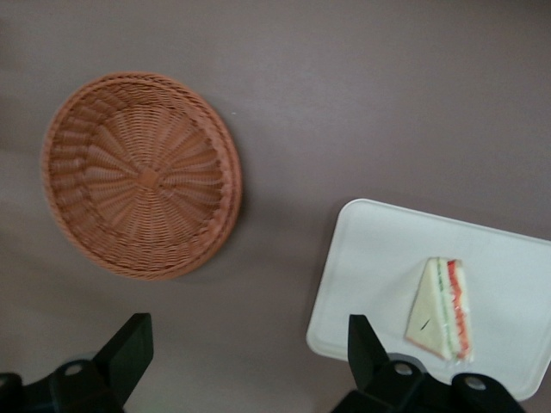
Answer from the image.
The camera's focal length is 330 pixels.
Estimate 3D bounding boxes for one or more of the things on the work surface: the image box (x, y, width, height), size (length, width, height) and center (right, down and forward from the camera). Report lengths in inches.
- brown wicker basket: [42, 72, 200, 208], [11.1, 11.1, 2.3], [-7.4, -1.6, 19.5] in

